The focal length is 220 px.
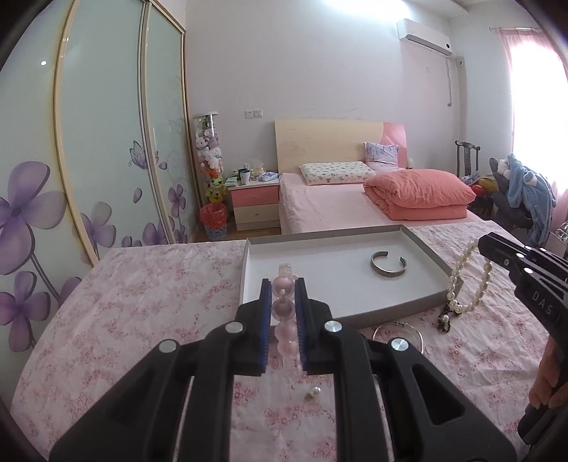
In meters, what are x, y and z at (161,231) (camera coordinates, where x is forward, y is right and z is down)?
(1.413, -0.882, -0.005)

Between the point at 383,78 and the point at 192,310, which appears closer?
the point at 192,310

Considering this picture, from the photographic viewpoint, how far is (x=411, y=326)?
23.1 centimetres

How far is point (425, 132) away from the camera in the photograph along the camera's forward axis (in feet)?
6.795

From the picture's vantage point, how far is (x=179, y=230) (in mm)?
1676

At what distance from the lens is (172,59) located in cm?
132.0

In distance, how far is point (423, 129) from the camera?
2056 mm

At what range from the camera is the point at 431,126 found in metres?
2.035

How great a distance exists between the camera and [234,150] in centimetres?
207.3

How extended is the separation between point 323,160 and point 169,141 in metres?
1.468

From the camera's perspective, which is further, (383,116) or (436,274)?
(383,116)

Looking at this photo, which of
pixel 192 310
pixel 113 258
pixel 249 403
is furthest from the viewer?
pixel 113 258

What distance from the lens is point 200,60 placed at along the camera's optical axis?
5.252ft

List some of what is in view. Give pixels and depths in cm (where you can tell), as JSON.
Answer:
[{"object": "shallow white tray", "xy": [319, 259], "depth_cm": 37.9}, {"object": "thin silver bangle", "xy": [397, 332]}, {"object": "small pearl earring", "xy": [313, 393], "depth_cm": 17.0}, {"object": "silver cuff", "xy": [387, 265], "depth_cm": 34.8}, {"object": "nightstand", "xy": [254, 206], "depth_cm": 198.8}, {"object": "pink bead bracelet", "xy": [284, 331]}]

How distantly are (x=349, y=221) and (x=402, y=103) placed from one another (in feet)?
6.182

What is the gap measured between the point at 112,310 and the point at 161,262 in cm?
15.3

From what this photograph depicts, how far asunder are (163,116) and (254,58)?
3.595 ft

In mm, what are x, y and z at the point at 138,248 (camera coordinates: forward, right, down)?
(458, -361, 41)
